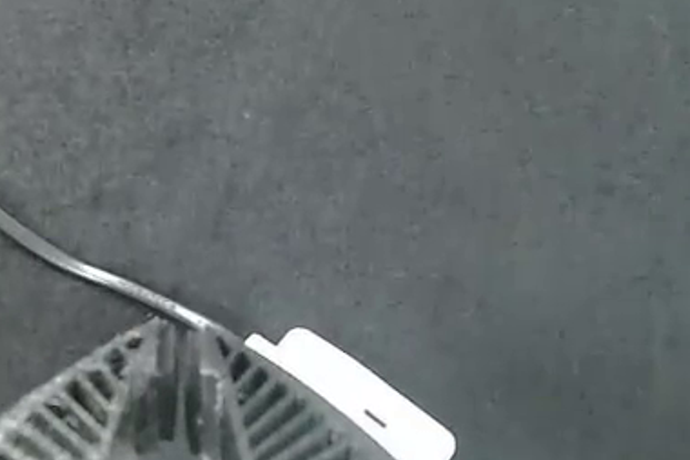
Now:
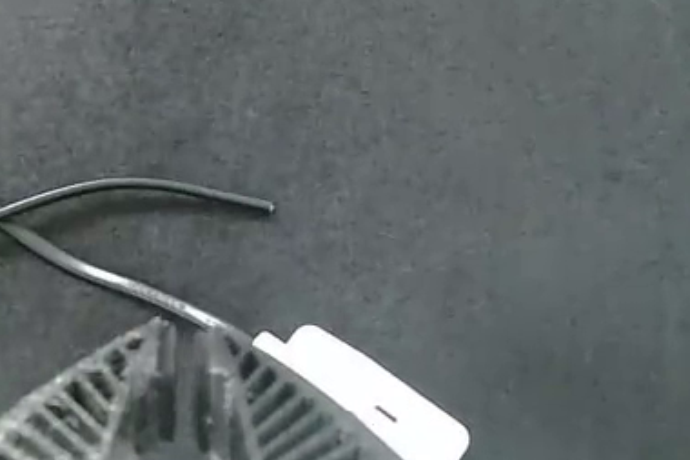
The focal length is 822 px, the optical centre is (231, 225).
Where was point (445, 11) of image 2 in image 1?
[445, 20]
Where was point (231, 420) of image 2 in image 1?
[222, 421]
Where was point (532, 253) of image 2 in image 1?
[524, 264]
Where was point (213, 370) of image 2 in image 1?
[204, 370]
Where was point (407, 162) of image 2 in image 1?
[403, 169]
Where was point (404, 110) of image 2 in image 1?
[401, 116]
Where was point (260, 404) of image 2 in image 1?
[251, 405]
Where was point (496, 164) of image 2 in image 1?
[491, 174]
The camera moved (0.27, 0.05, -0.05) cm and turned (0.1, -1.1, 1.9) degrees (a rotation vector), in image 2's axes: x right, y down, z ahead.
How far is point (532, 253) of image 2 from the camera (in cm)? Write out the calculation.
In image 1: (524, 264)
Lens distortion: small
Without the rotation = (524, 264) rotated by (-0.1, 1.1, -1.9) degrees = (543, 256)
Shift in x = 543 − 532 = 11 px
Pixels from centre = 543 − 231 = 312 px
Depth = (focal length × move right − pixels from centre × move ahead) / shift = (822 × 0.27 − 312 × (-0.05)) / 11 = (221.94 − (-15.6)) / 11 = 237.54 / 11 = 21.6 cm
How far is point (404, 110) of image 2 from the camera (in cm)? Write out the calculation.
In image 1: (401, 116)
Lens distortion: small
Without the rotation = (401, 116) rotated by (-0.1, 1.1, -1.9) degrees = (414, 111)
Shift in x = 414 − 404 = 10 px
Pixels from centre = 414 − 231 = 183 px
Depth = (focal length × move right − pixels from centre × move ahead) / shift = (822 × 0.27 − 183 × (-0.05)) / 10 = (221.94 − (-9.15)) / 10 = 231.09 / 10 = 23.1 cm
